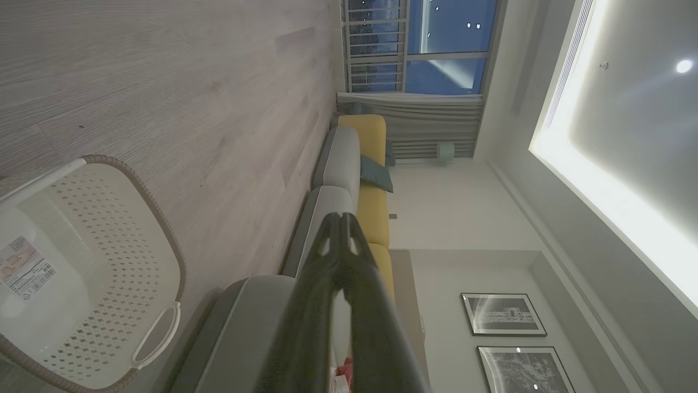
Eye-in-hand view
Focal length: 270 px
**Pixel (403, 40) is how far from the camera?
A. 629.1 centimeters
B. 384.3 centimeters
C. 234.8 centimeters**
B. 384.3 centimeters

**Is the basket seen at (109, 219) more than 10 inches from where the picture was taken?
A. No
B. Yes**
B. Yes

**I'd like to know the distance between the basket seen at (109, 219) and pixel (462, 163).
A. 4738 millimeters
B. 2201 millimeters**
A. 4738 millimeters

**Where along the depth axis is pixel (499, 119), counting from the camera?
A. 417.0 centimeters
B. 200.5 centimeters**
A. 417.0 centimeters

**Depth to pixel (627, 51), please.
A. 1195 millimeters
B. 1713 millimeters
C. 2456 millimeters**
C. 2456 millimeters

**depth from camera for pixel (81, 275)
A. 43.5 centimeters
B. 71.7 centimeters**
A. 43.5 centimeters

